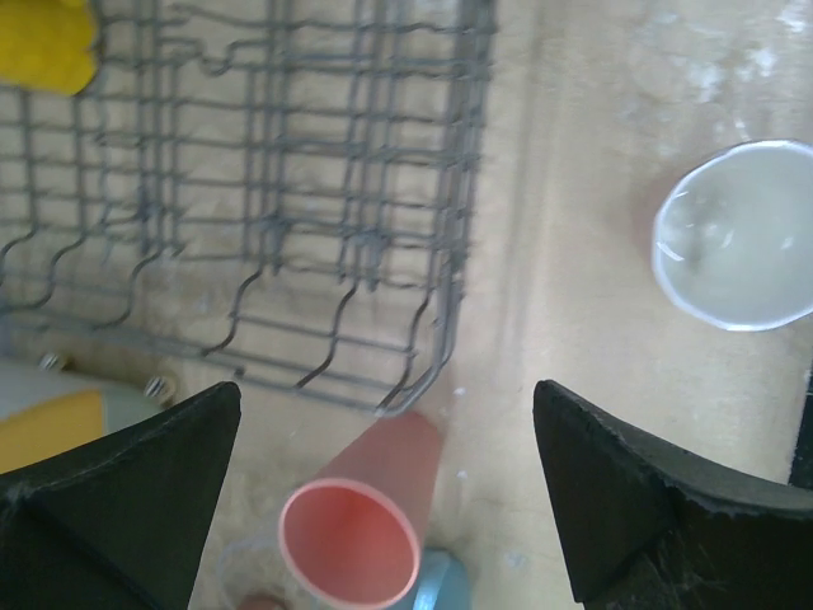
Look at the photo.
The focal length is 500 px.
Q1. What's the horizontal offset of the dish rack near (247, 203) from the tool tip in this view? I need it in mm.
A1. Left: 123 mm.

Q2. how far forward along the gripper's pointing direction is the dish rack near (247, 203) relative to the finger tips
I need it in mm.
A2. About 249 mm.

